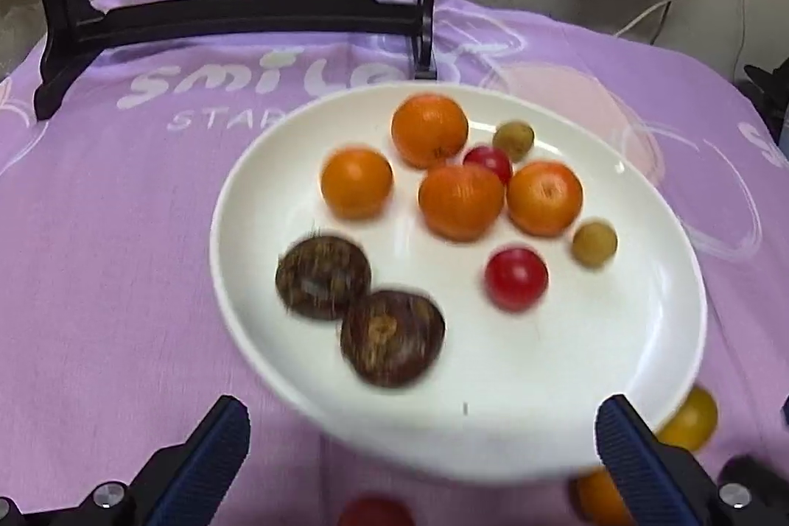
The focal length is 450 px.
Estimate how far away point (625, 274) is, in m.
0.245
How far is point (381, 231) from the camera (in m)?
0.240
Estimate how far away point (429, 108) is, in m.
0.248
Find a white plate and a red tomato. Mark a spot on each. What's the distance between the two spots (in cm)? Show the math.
White plate: at (507, 404), depth ≈ 18.9 cm
Red tomato: at (516, 277), depth ≈ 20.4 cm
Difference in the image plane ≈ 5.5 cm
Depth difference = 20.4 - 18.9 = 1.5 cm
Distance = √(difference in the image plane² + depth difference²) = √(5.5² + 1.5²) = 5.7 cm
